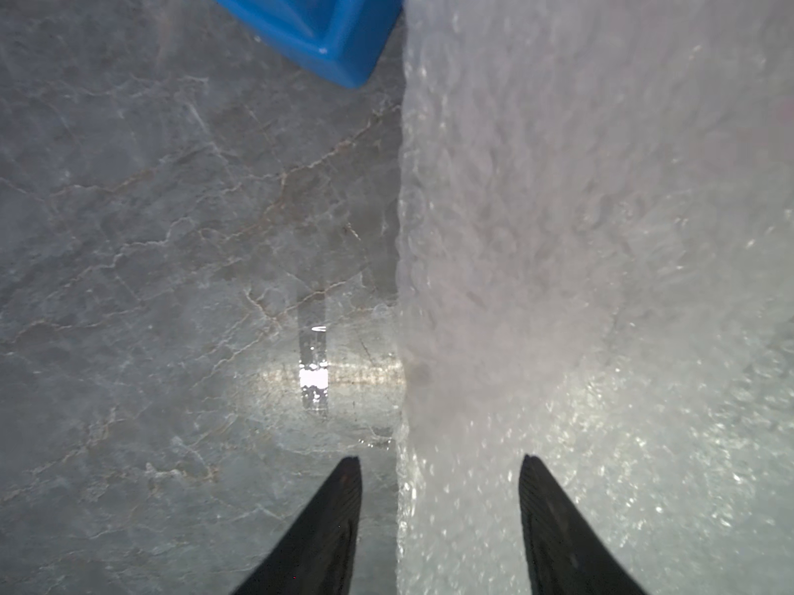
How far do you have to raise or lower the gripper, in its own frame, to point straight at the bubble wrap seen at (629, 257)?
The up/down move of the end effector in its own frame that lines it up with the bubble wrap seen at (629, 257) is 4.4 cm up.
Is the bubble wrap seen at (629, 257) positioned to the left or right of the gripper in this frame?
With the gripper as reference, the bubble wrap seen at (629, 257) sits to the right.
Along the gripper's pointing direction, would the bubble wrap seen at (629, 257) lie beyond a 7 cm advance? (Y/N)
N.
